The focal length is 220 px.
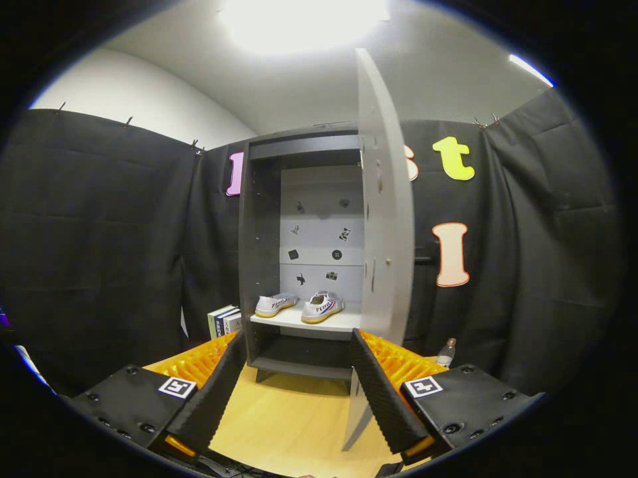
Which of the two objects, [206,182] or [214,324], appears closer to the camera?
[214,324]

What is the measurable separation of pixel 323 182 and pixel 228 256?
2.065 ft

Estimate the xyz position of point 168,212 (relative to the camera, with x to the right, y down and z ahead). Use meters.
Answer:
(-0.827, -0.178, 0.993)

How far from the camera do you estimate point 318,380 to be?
0.62 metres

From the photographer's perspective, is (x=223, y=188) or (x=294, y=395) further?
(x=223, y=188)

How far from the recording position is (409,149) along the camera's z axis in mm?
934

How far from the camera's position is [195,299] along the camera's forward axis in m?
1.02

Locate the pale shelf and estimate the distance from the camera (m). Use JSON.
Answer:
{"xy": [289, 320], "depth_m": 0.593}

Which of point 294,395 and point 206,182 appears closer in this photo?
point 294,395

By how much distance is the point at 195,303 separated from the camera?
1.02 m

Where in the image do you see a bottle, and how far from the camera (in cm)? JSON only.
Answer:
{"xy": [447, 352], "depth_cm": 55.9}

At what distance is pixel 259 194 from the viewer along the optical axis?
2.317 ft

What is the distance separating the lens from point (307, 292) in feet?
2.75

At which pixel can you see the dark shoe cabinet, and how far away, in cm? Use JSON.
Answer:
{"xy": [261, 253], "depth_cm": 71.1}

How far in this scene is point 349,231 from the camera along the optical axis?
2.736 feet

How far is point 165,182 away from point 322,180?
90.4 cm

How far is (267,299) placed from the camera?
61.6cm

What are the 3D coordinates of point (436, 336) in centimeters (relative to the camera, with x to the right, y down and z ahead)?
(55.7, 50.7, 81.1)

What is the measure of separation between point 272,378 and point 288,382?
0.06 metres

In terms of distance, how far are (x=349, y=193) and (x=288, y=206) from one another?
25.7cm
